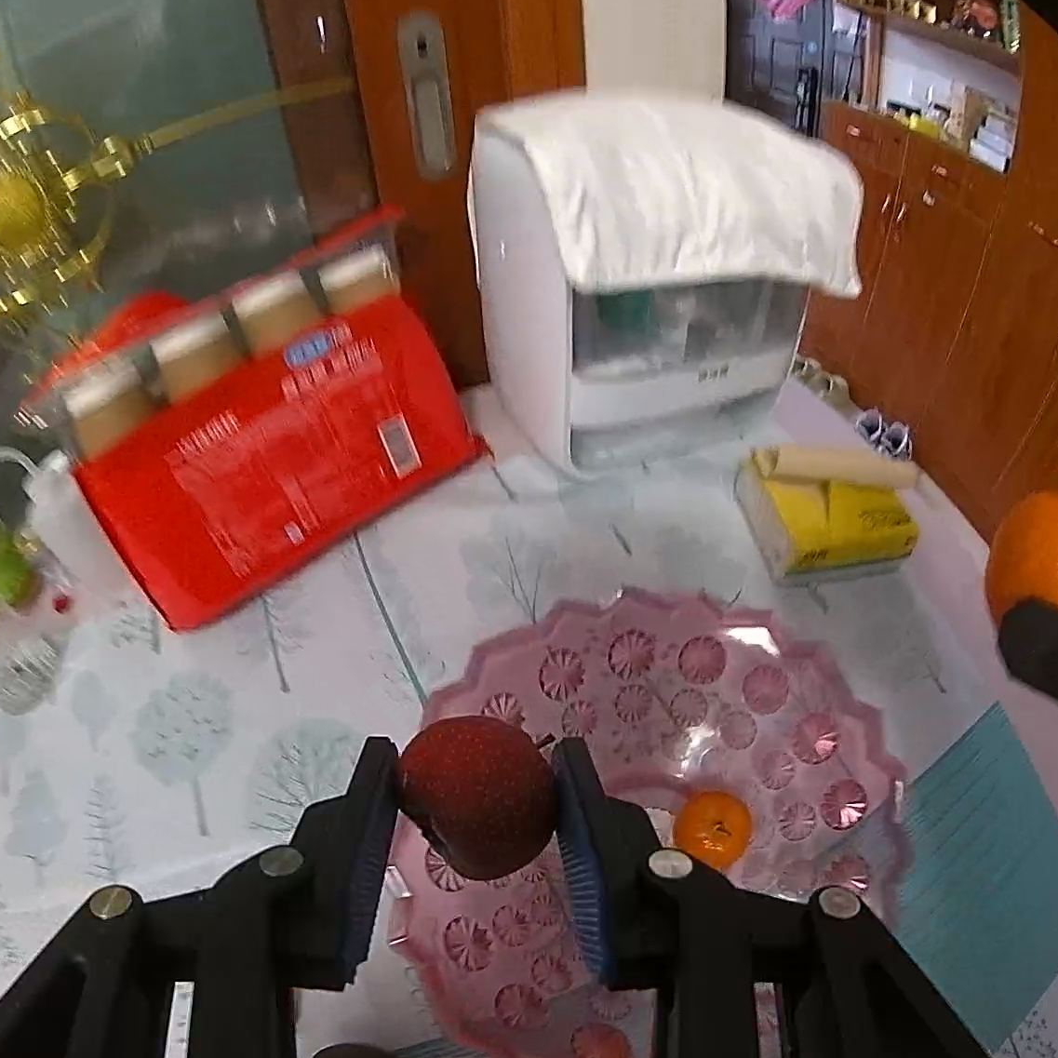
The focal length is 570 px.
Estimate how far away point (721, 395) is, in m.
0.398
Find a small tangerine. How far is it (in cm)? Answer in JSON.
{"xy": [712, 827], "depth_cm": 26.5}
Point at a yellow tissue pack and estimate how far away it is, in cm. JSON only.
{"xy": [829, 518], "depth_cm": 35.1}
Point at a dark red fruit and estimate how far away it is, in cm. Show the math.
Position in the image: (477, 796)
Endpoints: (428, 838), (534, 744)
Size in pixels = √((534 - 428)² + (838 - 744)²) = 142 px
Physical size ≈ 2.8 cm
Depth = focal length × physical size / size in pixels = 570 × 2.8 / 142 = 11.2 cm
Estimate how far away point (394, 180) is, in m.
0.377
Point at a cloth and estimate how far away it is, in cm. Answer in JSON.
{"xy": [663, 279], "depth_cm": 28.1}
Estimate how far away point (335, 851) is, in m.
0.082
